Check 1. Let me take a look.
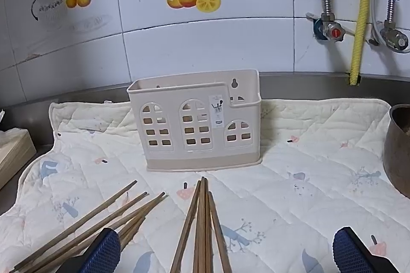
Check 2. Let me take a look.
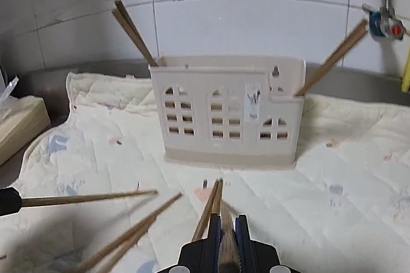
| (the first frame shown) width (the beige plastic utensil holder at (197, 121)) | 18.8 cm |
